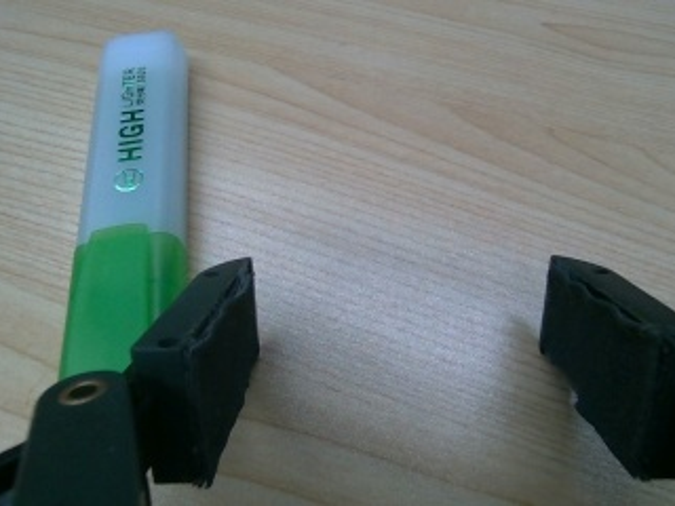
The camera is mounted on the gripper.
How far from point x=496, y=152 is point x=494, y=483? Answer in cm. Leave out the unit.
9
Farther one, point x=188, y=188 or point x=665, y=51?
point x=665, y=51
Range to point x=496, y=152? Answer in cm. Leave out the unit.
14
